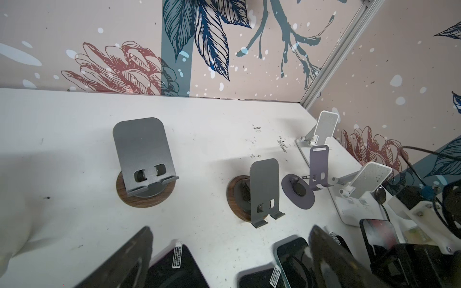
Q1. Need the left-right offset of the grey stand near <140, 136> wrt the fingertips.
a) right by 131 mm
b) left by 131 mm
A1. b

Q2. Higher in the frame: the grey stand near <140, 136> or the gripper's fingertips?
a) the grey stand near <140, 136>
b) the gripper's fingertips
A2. a

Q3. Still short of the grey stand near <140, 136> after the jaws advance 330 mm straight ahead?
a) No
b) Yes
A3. a

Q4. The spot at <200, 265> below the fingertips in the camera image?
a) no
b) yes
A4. b

